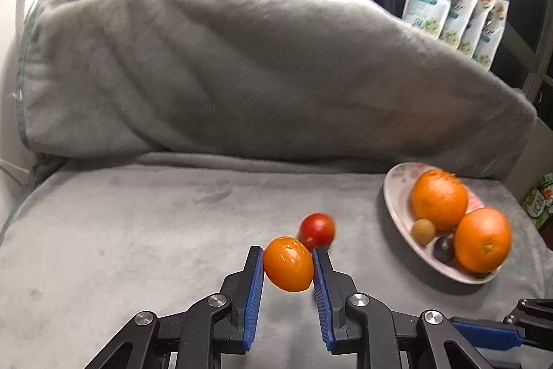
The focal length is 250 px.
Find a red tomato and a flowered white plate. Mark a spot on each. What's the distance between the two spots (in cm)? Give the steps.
Red tomato: at (318, 227), depth ≈ 19.7 cm
Flowered white plate: at (400, 180), depth ≈ 27.3 cm
Gap across the image ≈ 11.8 cm
Depth gap = 27.3 − 19.7 = 7.6 cm
Total distance = √(gap across the image² + depth gap²) = √(11.8² + 7.6²) = 14.0 cm
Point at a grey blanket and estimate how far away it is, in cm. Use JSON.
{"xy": [263, 72], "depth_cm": 19.7}
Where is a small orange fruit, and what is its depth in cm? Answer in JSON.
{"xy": [482, 243], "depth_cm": 16.0}
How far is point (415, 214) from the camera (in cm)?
25.8
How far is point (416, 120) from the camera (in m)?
0.257
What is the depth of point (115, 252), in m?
0.162
